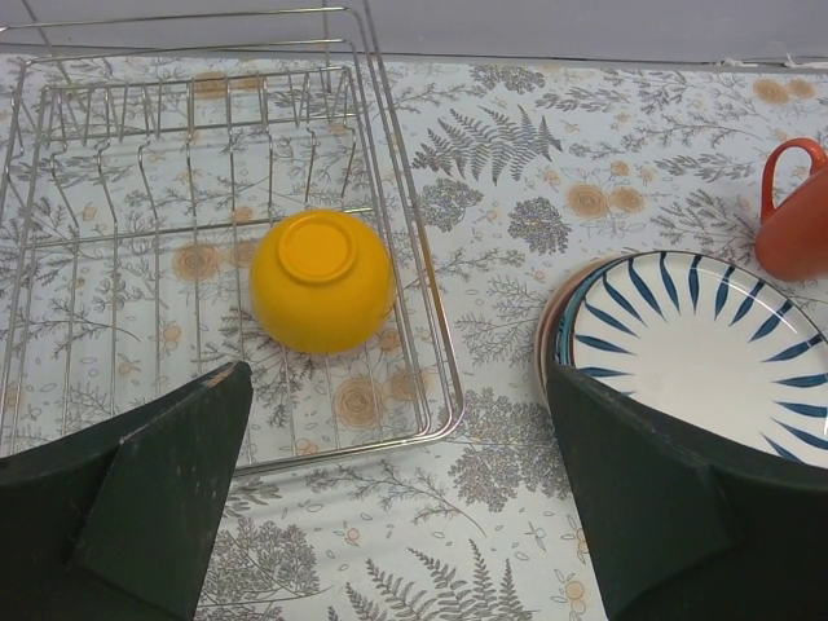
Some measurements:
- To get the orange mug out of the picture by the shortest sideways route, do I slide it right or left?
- right
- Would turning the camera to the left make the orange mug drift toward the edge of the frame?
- yes
